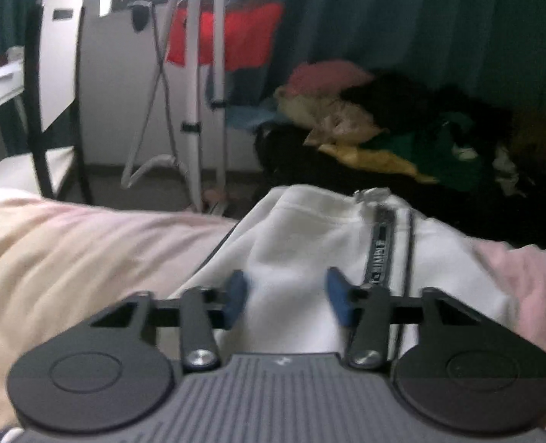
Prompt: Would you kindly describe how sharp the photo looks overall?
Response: Soft and somewhat blurry

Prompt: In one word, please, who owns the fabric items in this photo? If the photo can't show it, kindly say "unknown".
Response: Unknown

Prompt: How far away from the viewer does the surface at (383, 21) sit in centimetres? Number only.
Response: 84.8

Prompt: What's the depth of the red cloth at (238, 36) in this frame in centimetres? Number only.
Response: 66.9

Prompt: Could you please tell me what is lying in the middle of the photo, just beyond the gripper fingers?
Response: A crumpled grey cloth

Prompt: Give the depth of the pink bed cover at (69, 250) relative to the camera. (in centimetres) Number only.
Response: 17.6

